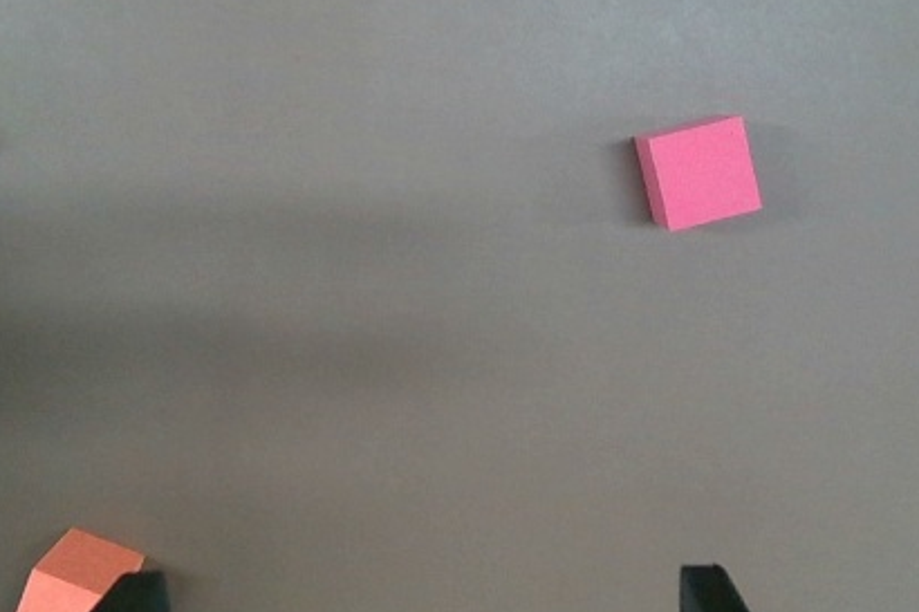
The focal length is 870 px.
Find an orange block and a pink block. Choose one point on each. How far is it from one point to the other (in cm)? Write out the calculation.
Orange block: pixel (72, 575), depth ≈ 61.1 cm
Pink block: pixel (695, 164), depth ≈ 54.2 cm
Offset in the image plane ≈ 50.9 cm
Depth offset = 61.1 − 54.2 = 6.9 cm
Total distance = √(offset in the image plane² + depth offset²) = √(50.9² + 6.9²) = 51.4 cm
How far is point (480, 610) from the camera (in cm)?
66.2
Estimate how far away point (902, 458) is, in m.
0.628
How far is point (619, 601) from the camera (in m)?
0.657
